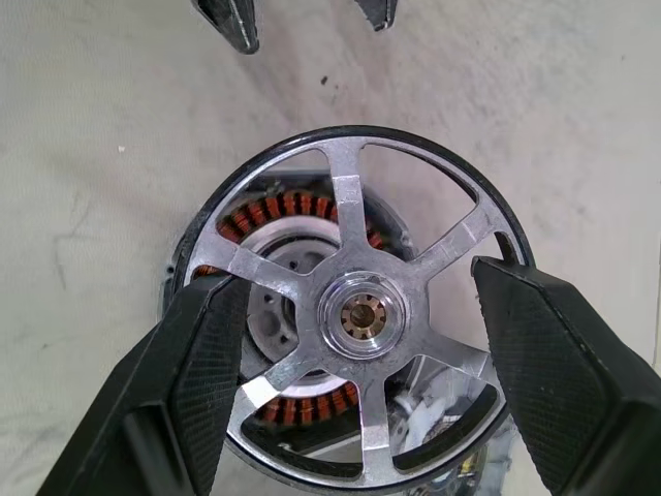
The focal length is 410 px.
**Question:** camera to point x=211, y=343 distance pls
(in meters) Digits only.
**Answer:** 0.072

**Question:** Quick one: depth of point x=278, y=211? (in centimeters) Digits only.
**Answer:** 12.1

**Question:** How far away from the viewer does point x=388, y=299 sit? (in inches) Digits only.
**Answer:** 3.9

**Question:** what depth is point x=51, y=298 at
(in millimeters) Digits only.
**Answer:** 128

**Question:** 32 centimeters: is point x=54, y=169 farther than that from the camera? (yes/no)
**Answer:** No

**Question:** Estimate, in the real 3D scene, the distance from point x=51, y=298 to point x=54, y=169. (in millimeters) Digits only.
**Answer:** 41

